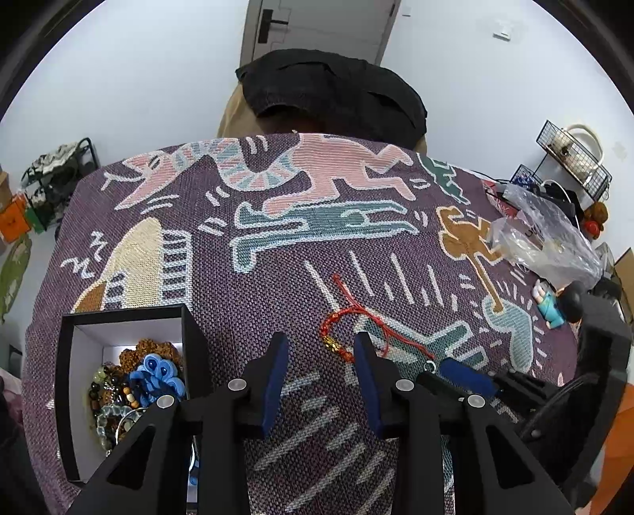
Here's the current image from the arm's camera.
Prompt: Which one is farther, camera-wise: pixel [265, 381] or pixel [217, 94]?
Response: Pixel [217, 94] is more distant.

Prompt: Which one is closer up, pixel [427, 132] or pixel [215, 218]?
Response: Pixel [215, 218] is closer to the camera.

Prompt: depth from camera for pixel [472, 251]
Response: The depth is 29.7 centimetres.

